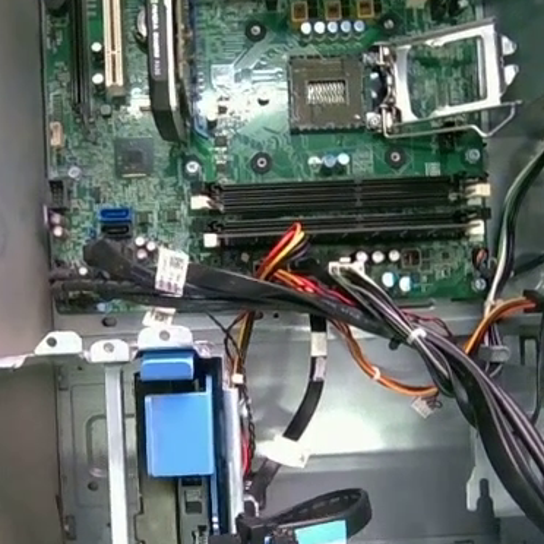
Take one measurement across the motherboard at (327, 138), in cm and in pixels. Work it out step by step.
Actual size: about 24.1 cm
Opposite edges: (48, 138), (481, 138)
Size in the image = 481 - 48 = 433 px
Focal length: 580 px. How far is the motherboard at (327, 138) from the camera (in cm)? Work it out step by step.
Depth = focal length * actual size / size in the image = 580 * 24.1 / 433 = 32.3 cm
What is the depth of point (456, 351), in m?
0.261
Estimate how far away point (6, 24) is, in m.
0.271
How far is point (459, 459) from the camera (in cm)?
34.1
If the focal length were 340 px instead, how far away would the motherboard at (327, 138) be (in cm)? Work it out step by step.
Depth = focal length * actual size / size in the image = 340 * 24.1 / 433 = 18.9 cm
